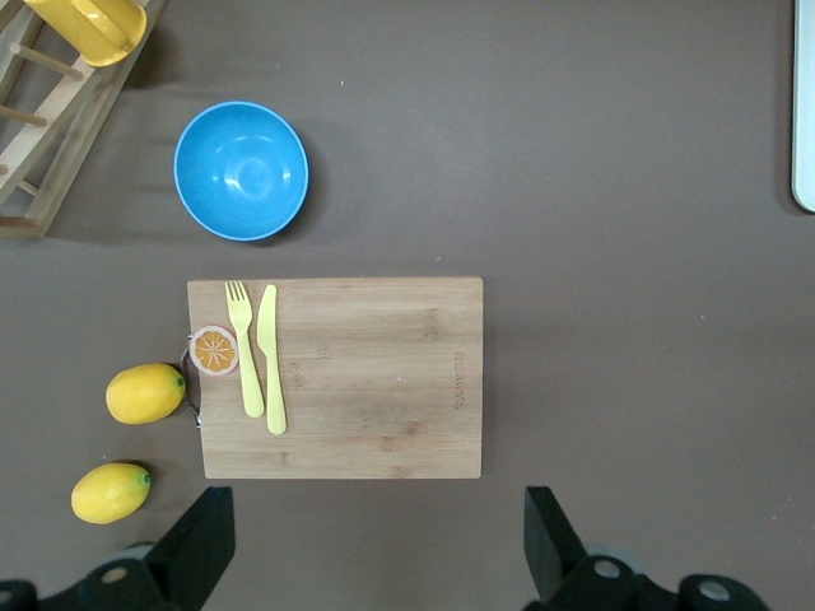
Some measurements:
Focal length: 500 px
Relative to the gripper, how far over to the left or right is the cutting board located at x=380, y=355?
(a) 2.6 centimetres left
(b) 2.6 centimetres right
a
How far ahead of your fingertips is the orange located at x=213, y=346, counting only the way the gripper faces?
(a) 72.0 centimetres
(b) 21.2 centimetres
(c) 39.0 centimetres
(d) 132.9 centimetres
c
Determine the axial distance between the fingertips and the cutting board.
(a) 24.6 centimetres
(b) 39.3 centimetres
b
Should the end effector go left or right so it's aligned with the orange located at x=213, y=346?
(a) right
(b) left
b
